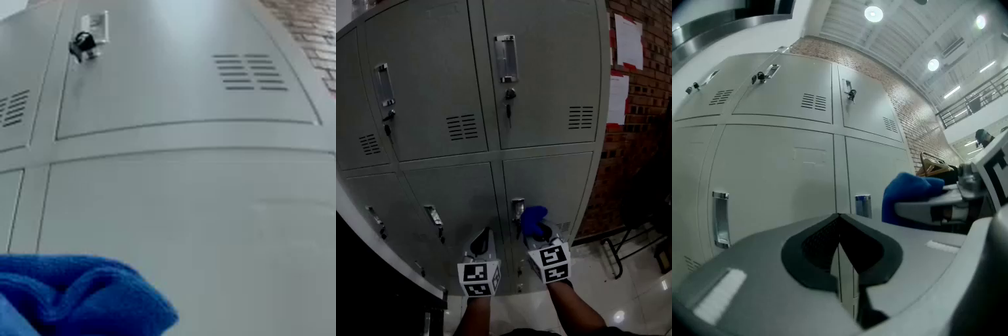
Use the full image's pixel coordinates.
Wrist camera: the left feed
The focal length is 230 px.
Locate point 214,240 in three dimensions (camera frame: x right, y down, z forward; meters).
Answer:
(0.034, 0.049, 0.173)

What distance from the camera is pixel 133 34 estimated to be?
32.0 centimetres

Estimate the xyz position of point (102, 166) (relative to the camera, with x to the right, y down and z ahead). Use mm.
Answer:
(-56, -3, 210)

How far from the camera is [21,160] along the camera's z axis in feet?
0.728

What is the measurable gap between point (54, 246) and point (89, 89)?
18.6 cm

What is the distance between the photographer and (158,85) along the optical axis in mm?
260

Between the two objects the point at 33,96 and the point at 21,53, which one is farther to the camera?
the point at 21,53

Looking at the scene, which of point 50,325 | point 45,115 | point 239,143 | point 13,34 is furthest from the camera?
point 13,34

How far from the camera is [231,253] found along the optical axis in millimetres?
168

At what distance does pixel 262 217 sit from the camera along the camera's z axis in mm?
182

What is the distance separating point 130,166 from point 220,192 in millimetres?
74

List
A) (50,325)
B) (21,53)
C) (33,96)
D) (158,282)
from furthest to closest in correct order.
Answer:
(21,53) > (33,96) > (158,282) > (50,325)

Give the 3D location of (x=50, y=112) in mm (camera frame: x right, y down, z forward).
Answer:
(-127, -71, 256)

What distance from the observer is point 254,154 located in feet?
0.693

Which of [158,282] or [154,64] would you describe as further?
[154,64]

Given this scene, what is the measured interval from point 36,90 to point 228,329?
0.326 meters

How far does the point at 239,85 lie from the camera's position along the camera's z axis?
0.254 metres

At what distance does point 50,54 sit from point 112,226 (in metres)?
0.291

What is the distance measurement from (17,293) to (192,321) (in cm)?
11.8

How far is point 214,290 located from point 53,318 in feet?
0.372

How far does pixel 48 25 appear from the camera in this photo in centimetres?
38.4

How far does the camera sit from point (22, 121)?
0.255 m

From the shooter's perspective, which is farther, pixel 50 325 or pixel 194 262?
pixel 194 262
